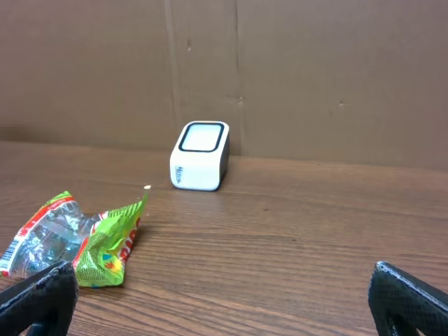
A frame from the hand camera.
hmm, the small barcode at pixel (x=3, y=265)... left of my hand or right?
Left.
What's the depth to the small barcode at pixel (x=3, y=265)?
~32.7 cm.
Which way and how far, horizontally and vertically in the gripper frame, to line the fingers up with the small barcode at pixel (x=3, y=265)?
23.9 cm to the left and 16.3 cm down.
